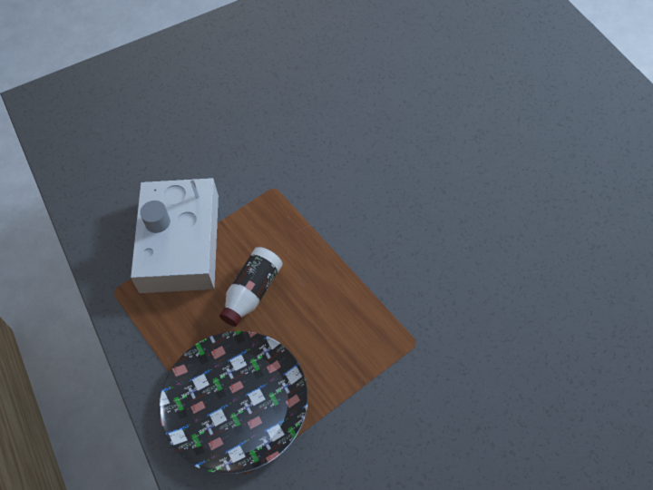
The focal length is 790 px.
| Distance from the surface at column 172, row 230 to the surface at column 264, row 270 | 16 cm |
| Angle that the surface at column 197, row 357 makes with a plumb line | 66° |
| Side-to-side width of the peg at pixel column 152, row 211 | 4 cm |
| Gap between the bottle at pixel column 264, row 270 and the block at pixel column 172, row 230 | 3 cm |
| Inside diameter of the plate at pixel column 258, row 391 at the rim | 21 cm |
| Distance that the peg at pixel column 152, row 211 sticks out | 3 cm |
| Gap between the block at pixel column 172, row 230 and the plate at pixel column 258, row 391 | 8 cm |
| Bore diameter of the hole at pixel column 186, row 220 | 3 cm |
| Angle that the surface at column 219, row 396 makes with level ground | 0° |
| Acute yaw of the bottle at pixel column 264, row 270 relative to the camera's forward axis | 32° |
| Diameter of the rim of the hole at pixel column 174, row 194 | 4 cm |
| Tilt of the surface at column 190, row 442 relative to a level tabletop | 21° |
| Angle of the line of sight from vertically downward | 31° |
